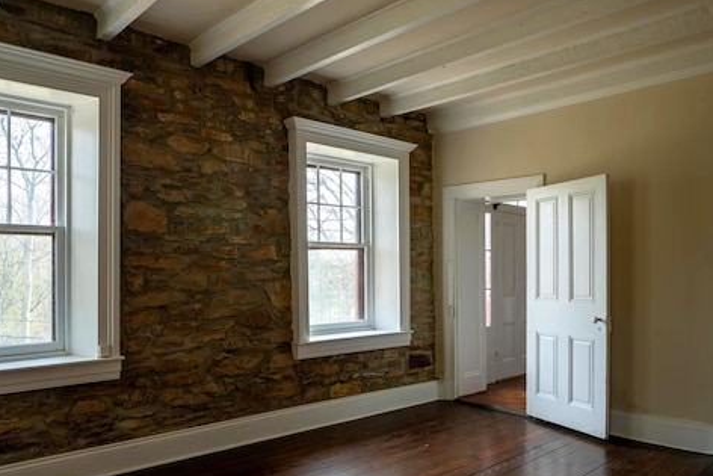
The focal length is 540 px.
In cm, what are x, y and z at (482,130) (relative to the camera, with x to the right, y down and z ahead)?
(121, -102, 515)

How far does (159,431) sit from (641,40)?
13.3 ft

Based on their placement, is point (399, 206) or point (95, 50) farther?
point (399, 206)

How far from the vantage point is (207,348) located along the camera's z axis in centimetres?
386

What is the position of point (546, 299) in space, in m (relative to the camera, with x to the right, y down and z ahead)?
(1.60, 0.52, 4.47)

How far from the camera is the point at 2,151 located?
3355 millimetres

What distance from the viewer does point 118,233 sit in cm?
349

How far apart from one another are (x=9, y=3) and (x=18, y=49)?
286 mm

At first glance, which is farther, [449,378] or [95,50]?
[449,378]

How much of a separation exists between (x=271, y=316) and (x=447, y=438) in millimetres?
1666

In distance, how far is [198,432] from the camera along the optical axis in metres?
3.79

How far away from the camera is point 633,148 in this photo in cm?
411

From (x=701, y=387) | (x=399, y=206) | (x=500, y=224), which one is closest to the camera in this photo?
(x=701, y=387)

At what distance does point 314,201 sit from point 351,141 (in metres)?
0.62

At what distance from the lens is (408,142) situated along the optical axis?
527 cm

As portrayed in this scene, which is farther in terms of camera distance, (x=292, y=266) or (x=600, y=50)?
(x=292, y=266)

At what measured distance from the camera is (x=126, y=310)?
11.5 ft

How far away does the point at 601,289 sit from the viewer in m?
4.02

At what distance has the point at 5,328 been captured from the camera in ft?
10.8

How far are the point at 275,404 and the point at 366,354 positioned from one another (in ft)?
3.23

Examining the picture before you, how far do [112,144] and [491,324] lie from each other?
14.7 ft

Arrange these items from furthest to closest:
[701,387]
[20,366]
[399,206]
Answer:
[399,206]
[701,387]
[20,366]

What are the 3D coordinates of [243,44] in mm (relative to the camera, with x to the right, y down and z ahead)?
(-763, -1316, 3792)
